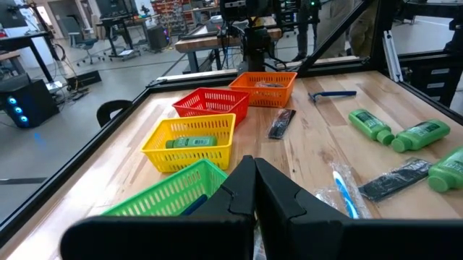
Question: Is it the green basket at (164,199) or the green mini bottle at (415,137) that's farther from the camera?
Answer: the green mini bottle

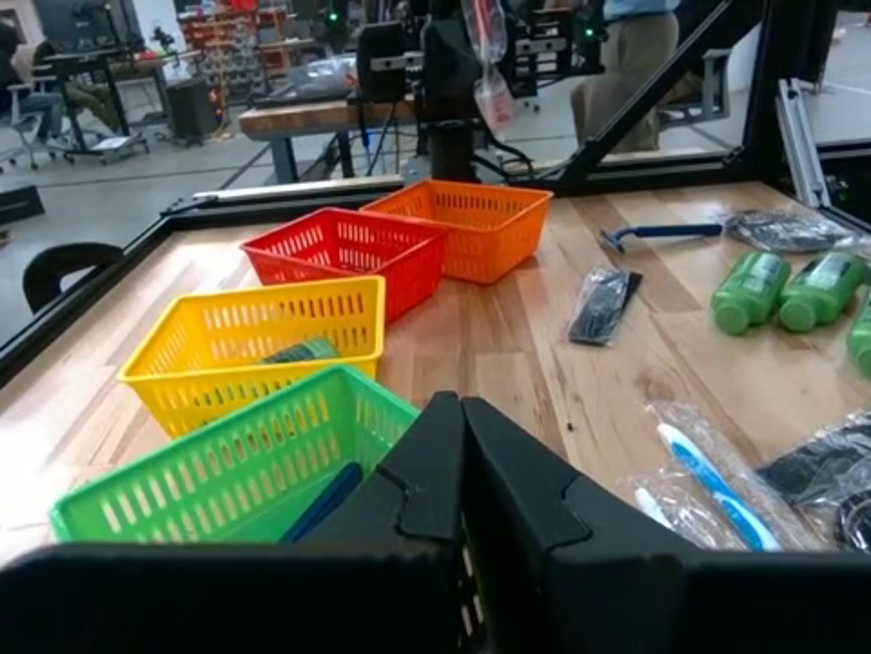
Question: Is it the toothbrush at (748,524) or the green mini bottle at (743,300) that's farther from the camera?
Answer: the green mini bottle

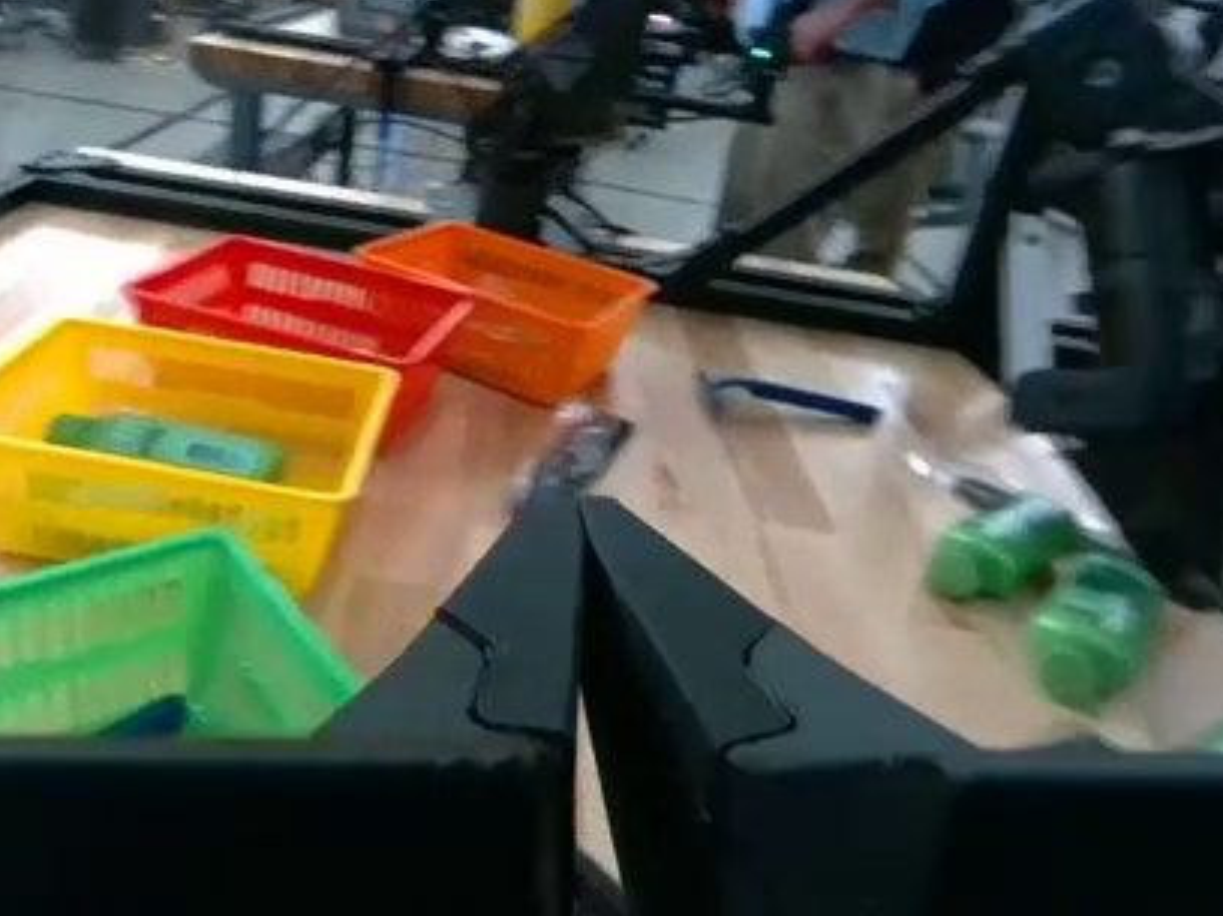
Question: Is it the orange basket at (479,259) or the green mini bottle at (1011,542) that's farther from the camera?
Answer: the orange basket

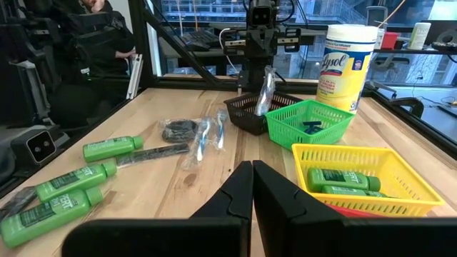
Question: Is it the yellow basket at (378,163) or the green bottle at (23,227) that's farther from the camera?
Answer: the yellow basket

